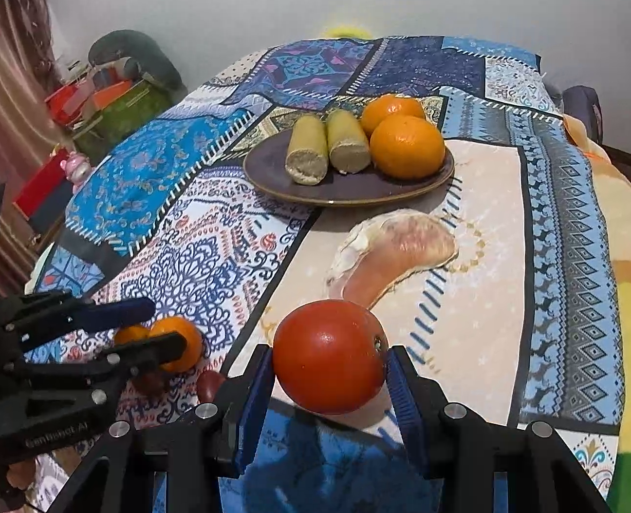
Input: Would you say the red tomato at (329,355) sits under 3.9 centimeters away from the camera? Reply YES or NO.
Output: NO
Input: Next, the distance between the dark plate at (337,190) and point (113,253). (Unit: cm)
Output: approximately 22.8 centimeters
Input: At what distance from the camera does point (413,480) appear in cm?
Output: approximately 11.0 centimeters
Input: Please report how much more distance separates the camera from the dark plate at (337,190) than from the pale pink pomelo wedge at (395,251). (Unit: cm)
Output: approximately 5.4 centimeters
